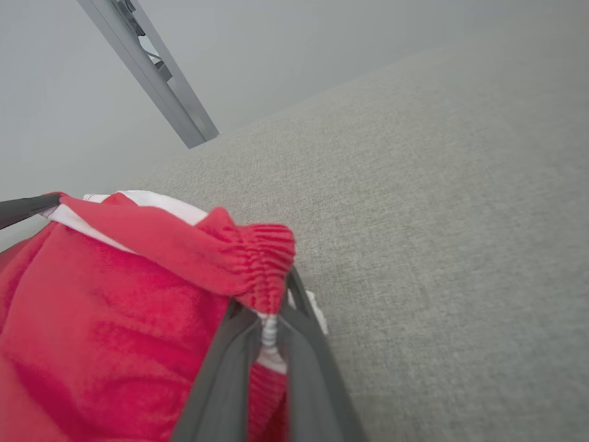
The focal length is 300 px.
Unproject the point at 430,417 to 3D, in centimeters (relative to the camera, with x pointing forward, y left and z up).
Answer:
(8.4, -3.8, -5.6)

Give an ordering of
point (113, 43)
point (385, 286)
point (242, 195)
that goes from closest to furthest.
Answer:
1. point (385, 286)
2. point (242, 195)
3. point (113, 43)

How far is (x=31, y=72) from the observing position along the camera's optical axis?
48.4 centimetres

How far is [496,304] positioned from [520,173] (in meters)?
0.06

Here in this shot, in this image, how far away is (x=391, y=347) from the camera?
10.0cm

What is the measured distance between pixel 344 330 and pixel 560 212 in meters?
0.09

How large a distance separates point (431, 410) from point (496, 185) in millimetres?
94

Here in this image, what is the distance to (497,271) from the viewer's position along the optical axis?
0.11 meters

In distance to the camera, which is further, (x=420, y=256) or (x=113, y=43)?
(x=113, y=43)

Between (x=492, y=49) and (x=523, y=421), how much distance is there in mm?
228

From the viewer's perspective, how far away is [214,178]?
22.9cm

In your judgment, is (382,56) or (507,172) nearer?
(507,172)

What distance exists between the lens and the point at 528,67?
0.611 ft

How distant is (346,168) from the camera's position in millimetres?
176

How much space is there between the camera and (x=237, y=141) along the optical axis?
0.27 meters

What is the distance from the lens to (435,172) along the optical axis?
0.492 feet

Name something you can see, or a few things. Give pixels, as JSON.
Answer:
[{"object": "garment", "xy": [106, 319]}]

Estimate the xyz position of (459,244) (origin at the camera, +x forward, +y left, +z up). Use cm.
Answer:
(11.9, -6.2, -0.9)
